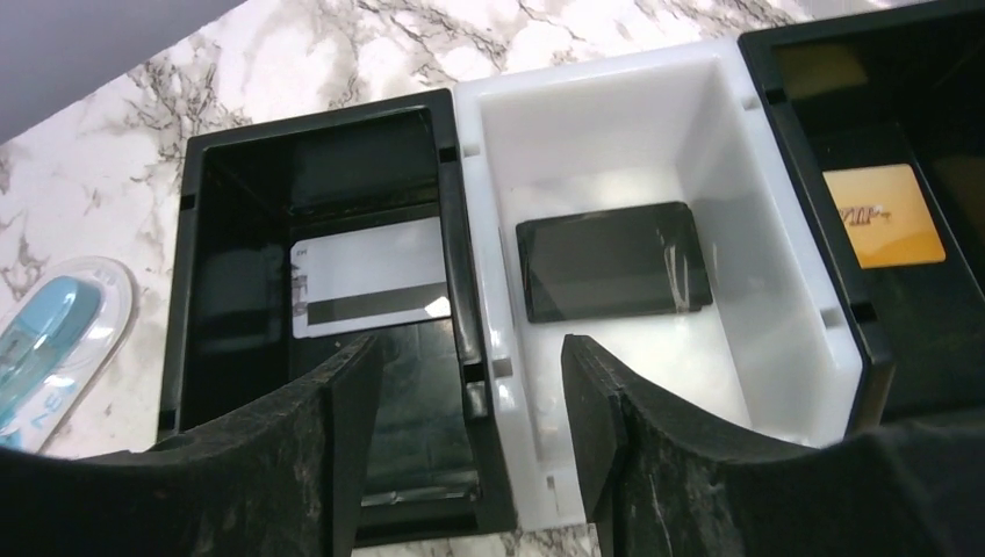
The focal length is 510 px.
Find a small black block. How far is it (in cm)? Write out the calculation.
Position in the image: (612, 261)
Opposite edges: (523, 276), (700, 254)
Apparent size = √((700 - 523)² + (276 - 254)²) = 178 px
Actual size ≈ 9.0 cm
Distance = focal length × actual size / apparent size = 510 × 9.0 / 178 = 25.8 cm
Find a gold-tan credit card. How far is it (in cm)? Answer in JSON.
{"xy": [883, 215], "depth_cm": 25.3}
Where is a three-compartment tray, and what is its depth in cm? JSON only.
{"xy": [469, 231], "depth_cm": 19.1}
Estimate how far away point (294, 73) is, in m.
0.331
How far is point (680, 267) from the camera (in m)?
0.253
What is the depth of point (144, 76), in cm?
34.5
